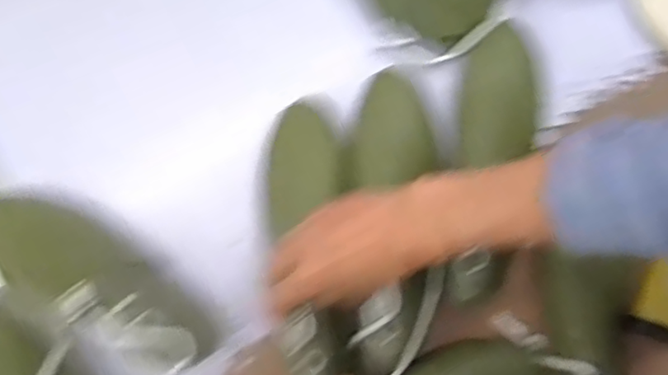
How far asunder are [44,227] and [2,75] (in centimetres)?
16.2

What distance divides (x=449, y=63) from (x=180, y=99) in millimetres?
286

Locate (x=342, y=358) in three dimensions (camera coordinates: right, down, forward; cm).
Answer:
(1.2, 13.6, 53.2)

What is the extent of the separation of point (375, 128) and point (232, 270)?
0.210 metres

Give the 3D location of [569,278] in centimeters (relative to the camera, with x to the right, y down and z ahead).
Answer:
(18.7, 7.3, 48.0)

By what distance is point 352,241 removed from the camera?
42.4 centimetres

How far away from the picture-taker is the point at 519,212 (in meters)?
0.363

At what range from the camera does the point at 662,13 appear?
20.78 inches

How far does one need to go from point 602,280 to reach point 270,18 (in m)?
0.429

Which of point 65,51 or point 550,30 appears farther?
point 65,51

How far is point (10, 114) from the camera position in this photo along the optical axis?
2.156ft

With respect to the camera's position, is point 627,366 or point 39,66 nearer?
point 627,366

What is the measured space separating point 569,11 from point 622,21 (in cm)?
5.1

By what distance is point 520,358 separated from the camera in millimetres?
528

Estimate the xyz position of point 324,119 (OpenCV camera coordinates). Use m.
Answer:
(-0.006, -0.066, 0.598)

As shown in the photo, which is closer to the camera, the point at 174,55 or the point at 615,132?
the point at 615,132

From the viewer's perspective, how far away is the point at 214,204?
2.195 feet

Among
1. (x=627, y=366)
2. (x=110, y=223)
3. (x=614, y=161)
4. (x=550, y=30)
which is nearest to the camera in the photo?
(x=614, y=161)

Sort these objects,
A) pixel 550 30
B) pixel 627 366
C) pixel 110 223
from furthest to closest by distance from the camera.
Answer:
pixel 110 223 → pixel 550 30 → pixel 627 366

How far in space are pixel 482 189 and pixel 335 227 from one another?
0.345 feet

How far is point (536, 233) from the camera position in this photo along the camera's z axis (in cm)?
36.0

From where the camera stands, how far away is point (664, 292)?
1.557ft

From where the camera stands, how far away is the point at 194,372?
2.007 feet
